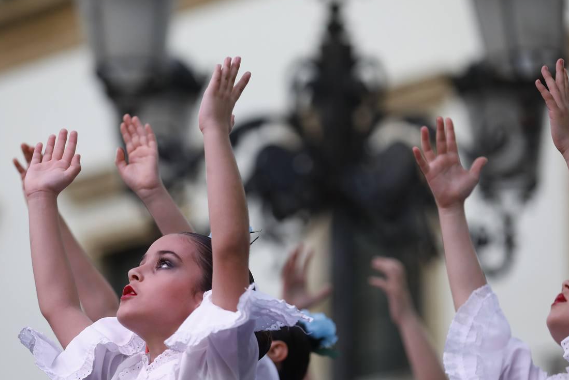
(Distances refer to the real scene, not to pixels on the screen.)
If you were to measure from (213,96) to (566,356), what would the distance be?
3.24 feet

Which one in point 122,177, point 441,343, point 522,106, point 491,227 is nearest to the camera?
point 122,177

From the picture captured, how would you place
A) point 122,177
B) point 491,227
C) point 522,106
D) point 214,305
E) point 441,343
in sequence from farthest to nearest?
1. point 441,343
2. point 491,227
3. point 522,106
4. point 122,177
5. point 214,305

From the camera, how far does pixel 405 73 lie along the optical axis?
21.1 meters

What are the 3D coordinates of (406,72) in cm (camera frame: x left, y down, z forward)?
(-92, -88, 2112)

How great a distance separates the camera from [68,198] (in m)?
24.6

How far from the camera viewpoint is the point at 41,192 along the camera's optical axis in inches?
236

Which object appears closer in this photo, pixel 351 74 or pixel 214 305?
pixel 214 305

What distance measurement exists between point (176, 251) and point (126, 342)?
282 mm

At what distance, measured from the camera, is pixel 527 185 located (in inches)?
425

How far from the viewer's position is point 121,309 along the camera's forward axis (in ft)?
18.4

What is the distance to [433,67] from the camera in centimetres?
2079

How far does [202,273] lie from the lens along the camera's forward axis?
18.8 feet

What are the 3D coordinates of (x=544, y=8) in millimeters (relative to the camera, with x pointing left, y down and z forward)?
(-968, -675, 10460)

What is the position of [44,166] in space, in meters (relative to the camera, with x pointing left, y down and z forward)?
(0.52, -0.05, 6.09)

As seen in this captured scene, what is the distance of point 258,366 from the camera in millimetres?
6502

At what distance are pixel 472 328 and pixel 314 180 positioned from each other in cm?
429

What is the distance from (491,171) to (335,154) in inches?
24.7

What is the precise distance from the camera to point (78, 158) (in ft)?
20.1

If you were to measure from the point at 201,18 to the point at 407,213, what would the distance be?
1344 centimetres

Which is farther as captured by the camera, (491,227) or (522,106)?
(491,227)

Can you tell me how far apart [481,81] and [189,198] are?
9.41 metres

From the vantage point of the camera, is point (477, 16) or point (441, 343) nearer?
point (477, 16)
